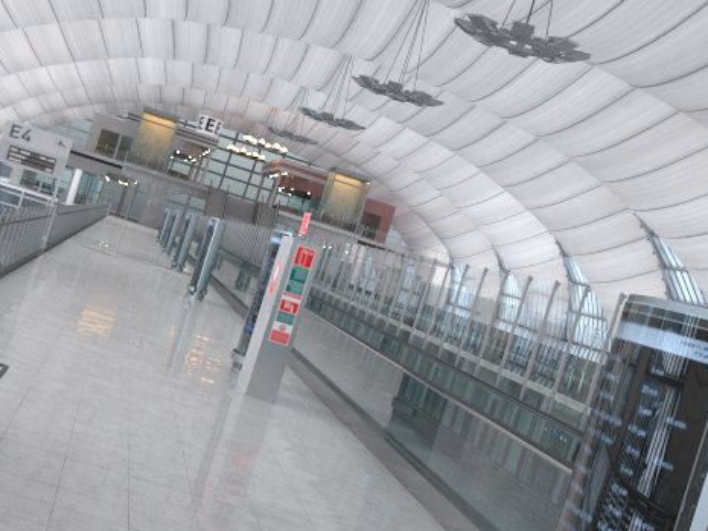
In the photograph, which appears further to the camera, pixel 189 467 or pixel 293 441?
pixel 293 441

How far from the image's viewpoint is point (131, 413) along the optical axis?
36.1 ft

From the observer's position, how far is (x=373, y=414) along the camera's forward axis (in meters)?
14.4

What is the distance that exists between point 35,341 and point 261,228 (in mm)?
33619

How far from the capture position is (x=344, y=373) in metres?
16.6

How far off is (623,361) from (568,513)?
23.1 inches

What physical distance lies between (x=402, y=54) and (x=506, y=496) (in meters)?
55.7

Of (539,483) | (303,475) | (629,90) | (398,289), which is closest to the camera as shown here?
(539,483)

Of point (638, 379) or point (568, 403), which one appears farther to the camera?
point (568, 403)

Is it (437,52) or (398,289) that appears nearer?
(398,289)

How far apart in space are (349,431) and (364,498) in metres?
4.05

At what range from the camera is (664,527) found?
4415mm

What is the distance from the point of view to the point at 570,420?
13197 mm

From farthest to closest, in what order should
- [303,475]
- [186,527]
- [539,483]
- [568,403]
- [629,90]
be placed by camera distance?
[629,90]
[568,403]
[303,475]
[539,483]
[186,527]

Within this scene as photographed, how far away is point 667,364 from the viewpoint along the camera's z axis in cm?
459

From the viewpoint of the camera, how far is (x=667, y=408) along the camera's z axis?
453 cm

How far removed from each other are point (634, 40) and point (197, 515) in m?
40.6

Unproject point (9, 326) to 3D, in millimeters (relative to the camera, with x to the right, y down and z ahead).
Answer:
(-3674, 654, 14198)

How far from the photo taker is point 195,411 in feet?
40.4

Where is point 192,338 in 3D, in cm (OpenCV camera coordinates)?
(-239, 108, 1986)

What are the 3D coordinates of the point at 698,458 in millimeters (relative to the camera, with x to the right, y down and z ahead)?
(1076, 606, 4376)

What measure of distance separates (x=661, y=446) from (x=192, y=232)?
38.4 metres

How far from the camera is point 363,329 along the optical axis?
75.0 ft
